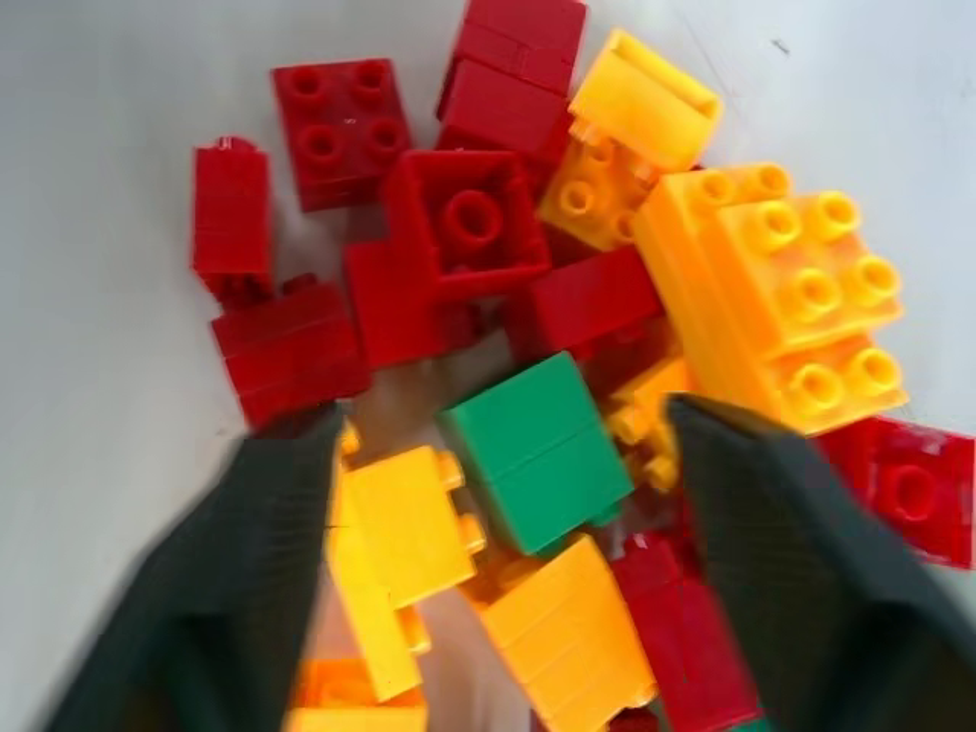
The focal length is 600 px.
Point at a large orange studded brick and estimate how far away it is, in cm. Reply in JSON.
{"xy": [554, 616], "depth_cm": 12.2}
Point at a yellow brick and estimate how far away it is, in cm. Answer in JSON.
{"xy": [635, 99], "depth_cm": 13.5}
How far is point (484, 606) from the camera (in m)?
0.12
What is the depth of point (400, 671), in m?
0.11
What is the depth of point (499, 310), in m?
0.15
